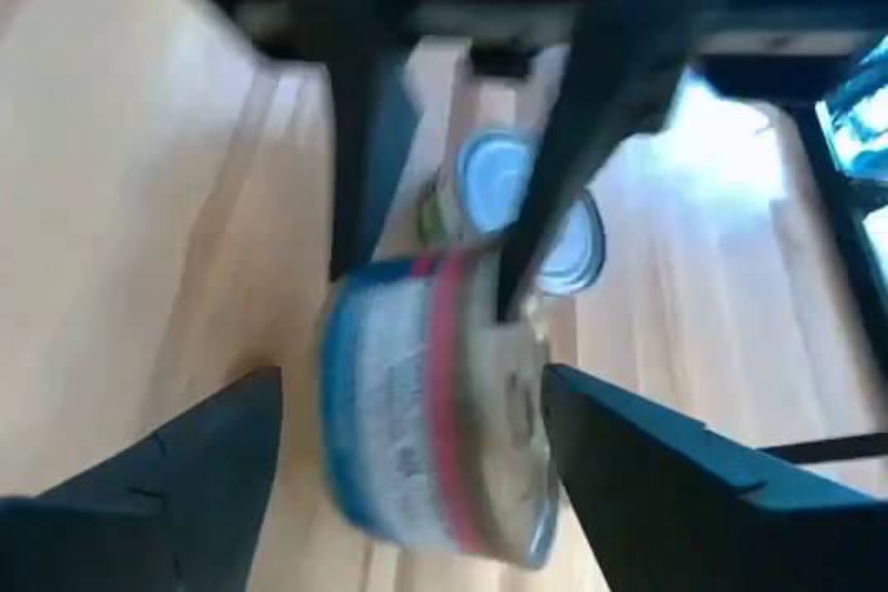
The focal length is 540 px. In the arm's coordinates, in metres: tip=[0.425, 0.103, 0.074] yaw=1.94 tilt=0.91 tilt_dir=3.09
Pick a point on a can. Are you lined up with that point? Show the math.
Can: pixel (444, 483)
Where the gripper would land, going straight down: (382, 402)
Error right in the picture ≈ 0.015 m
Error up in the picture ≈ -0.017 m
Picture right, in the arm's axes = (cos(yaw), sin(yaw)) = (cos(1.94), sin(1.94)) = (-0.361, 0.933)
Picture up, in the arm's axes = (-sin(yaw), cos(yaw)) = (-0.933, -0.361)
Move = error right × picture right + error up × picture up = 0.015 × (-0.361, 0.933) + (-0.017) × (-0.933, -0.361) = (0.010, 0.020) m
New position = tip + move = (0.425, 0.103) + (0.010, 0.020) = (0.435, 0.123) m
Distance to move = √(0.010² + 0.020²) = 0.022 m
Lined up (within 0.02 m)? 0.022 ≥ 0.02, so no
